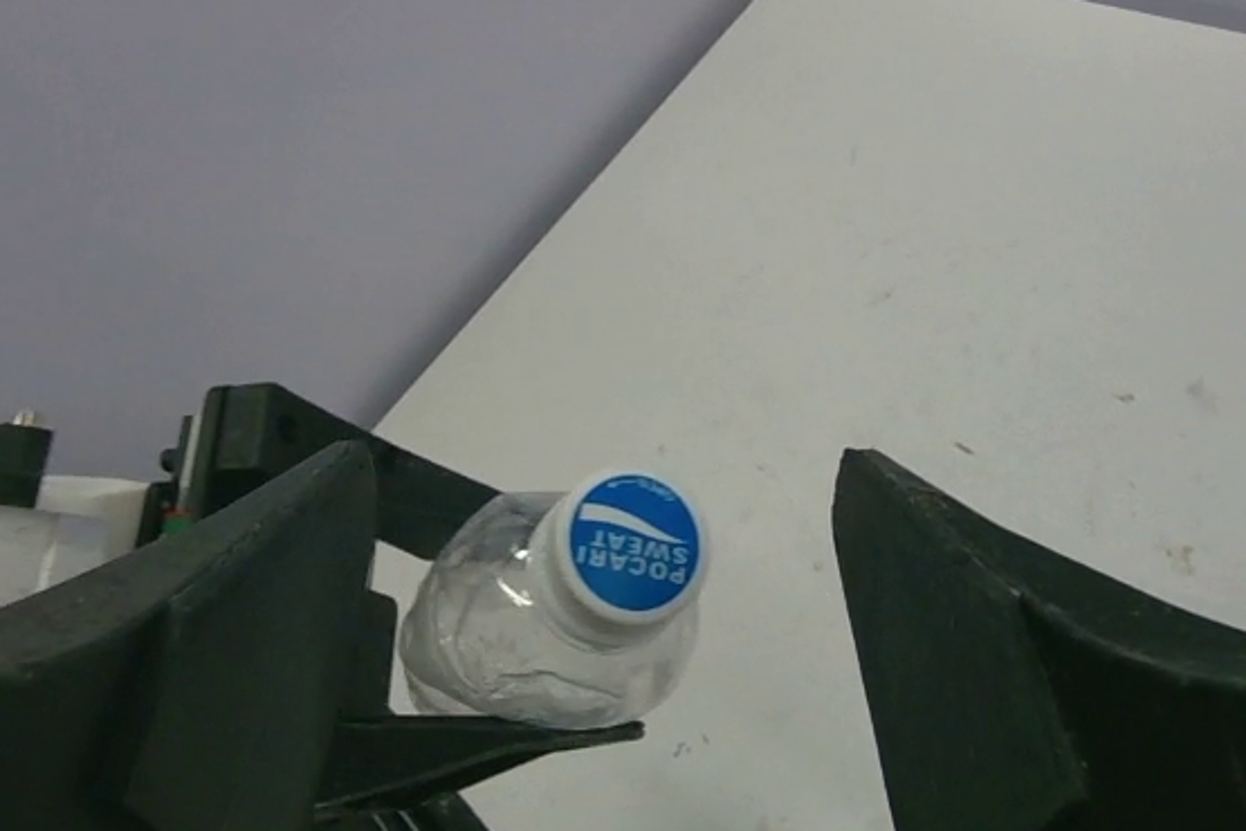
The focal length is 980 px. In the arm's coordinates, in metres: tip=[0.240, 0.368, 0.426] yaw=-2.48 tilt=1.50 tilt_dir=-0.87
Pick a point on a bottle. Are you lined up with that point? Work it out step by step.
Bottle: at (566, 612)
Going straight down, the gripper lands at: (665, 529)
Gap right in the picture ≈ -0.020 m
Gap up in the picture ≈ -0.011 m
Picture right, in the arm's axes = (cos(yaw), sin(yaw)) = (cos(-2.48), sin(-2.48)) = (-0.789, -0.614)
Picture up, in the arm's axes = (-sin(yaw), cos(yaw)) = (0.614, -0.789)
Move = gap right × picture right + gap up × picture up = -0.020 × (-0.789, -0.614) + (-0.011) × (0.614, -0.789) = (0.009, 0.021) m
New position = tip + move = (0.240, 0.368) + (0.009, 0.021) = (0.249, 0.389) m
Distance to move = √(0.009² + 0.021²) = 0.023 m
Lined up (within 0.02 m)? 0.023 ≥ 0.02, so no
